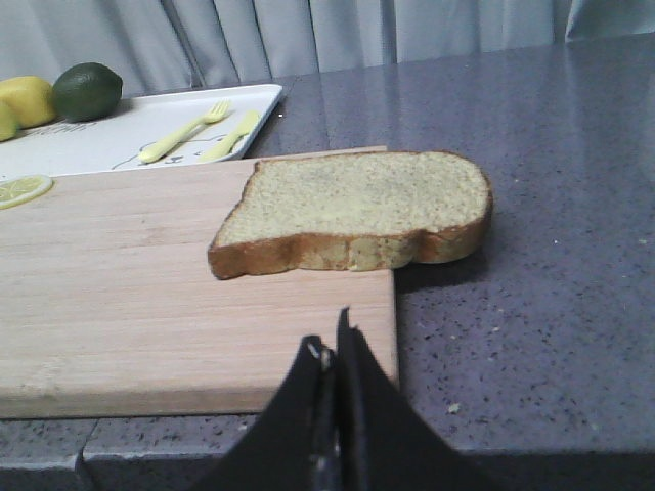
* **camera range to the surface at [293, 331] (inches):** 8.3
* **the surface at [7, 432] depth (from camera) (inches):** 8.1
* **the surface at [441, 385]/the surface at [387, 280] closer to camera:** surface at [441, 385]
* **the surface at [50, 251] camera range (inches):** 12.2
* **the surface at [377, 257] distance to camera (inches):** 9.5
